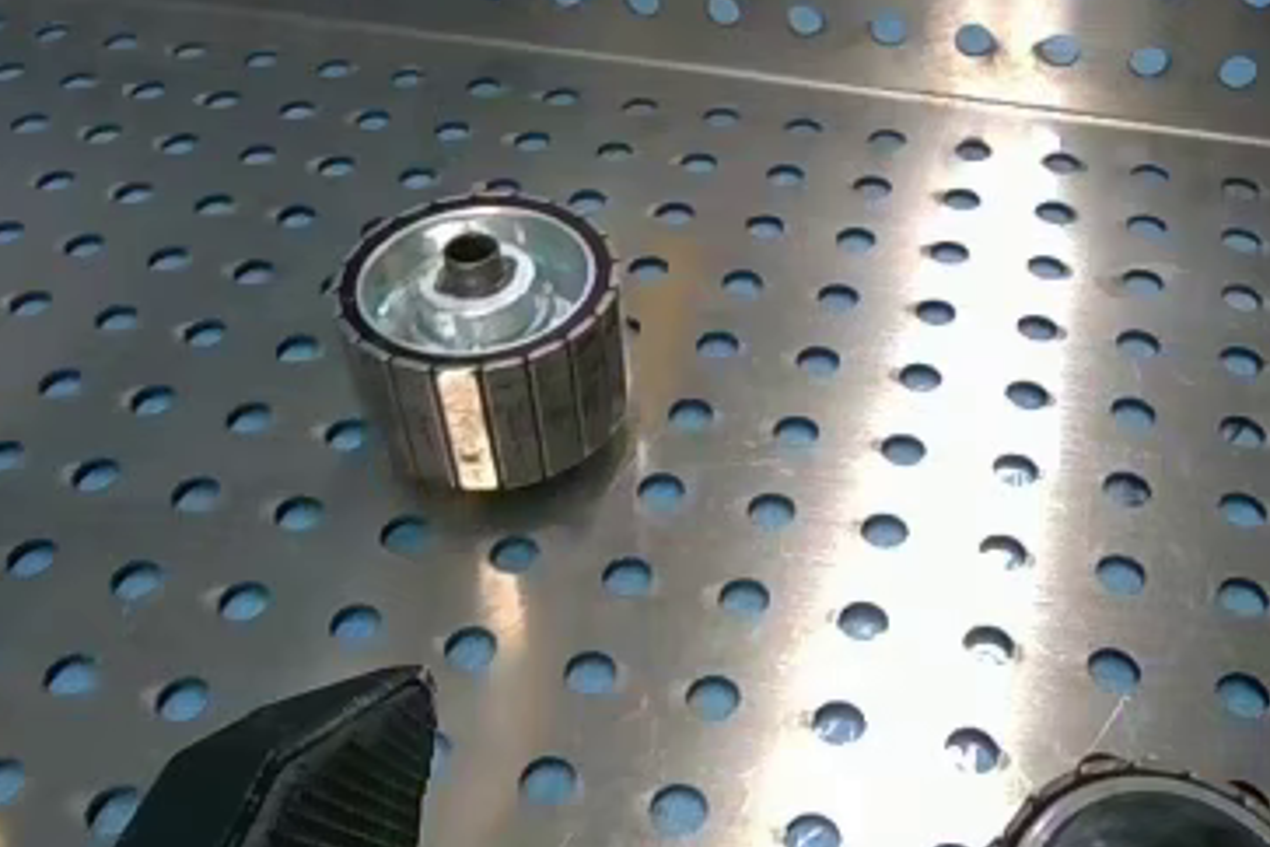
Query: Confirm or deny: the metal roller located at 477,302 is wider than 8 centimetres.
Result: Nope.
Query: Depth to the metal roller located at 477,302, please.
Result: 18.0 centimetres.
